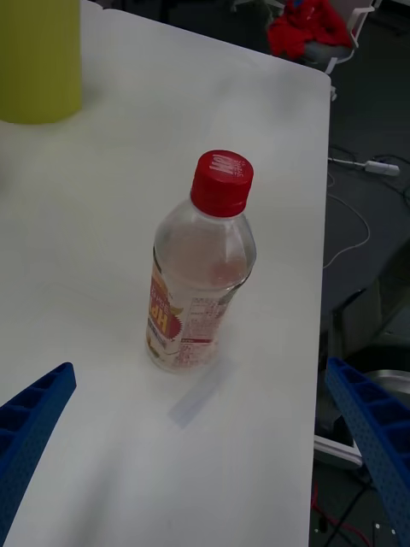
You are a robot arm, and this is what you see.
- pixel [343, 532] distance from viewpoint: 91.8 cm.
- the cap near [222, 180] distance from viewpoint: 16.6 cm.
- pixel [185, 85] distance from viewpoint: 66.8 cm.
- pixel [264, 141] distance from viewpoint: 59.4 cm.
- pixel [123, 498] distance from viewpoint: 25.5 cm.
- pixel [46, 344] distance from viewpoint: 31.4 cm.
